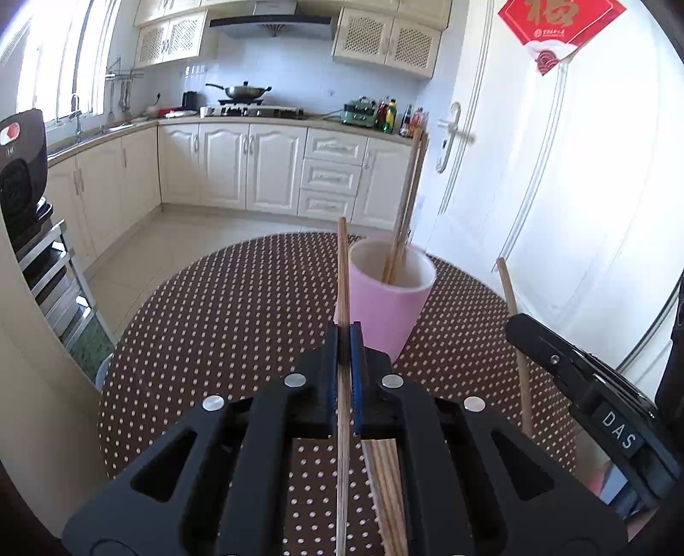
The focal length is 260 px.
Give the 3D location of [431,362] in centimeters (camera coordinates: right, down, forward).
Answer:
(9.7, 10.8, 27.4)

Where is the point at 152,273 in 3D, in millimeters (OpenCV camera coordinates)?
(-1103, 43, 1232)

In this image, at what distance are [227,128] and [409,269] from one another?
5.805 ft

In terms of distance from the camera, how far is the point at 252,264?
0.360 meters

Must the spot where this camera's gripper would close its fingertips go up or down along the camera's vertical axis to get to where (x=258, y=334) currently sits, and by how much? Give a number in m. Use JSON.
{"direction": "down", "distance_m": 0.038}

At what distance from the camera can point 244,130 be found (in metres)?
1.510

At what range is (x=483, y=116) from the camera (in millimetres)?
570

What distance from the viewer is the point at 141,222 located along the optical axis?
1521 mm

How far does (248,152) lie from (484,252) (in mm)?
1599

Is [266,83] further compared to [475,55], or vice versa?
[266,83]

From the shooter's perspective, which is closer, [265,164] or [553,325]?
[553,325]

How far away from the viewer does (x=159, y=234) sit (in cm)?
154.0

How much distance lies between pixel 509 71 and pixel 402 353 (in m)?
0.693

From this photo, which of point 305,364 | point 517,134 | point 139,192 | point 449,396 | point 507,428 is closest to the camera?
point 507,428

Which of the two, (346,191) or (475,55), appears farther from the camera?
(346,191)

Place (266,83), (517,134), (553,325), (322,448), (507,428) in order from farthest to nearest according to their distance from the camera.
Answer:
1. (266,83)
2. (517,134)
3. (553,325)
4. (322,448)
5. (507,428)

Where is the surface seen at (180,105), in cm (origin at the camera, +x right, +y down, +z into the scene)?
(-148.3, -144.0, 171.7)

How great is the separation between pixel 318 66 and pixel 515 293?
2.106m

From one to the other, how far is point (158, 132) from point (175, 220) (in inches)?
27.93

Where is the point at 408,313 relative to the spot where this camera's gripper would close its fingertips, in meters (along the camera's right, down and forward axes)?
(0.051, 0.003, 0.078)

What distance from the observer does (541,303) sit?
0.412 m

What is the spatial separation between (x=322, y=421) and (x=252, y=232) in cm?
183.3

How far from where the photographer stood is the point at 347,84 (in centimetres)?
177.3

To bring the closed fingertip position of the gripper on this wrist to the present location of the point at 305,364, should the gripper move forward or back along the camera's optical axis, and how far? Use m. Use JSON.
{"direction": "back", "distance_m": 0.042}

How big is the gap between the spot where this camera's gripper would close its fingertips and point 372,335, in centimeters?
9.7

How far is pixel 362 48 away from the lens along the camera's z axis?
141.3 cm

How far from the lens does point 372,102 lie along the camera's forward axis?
1.799 metres
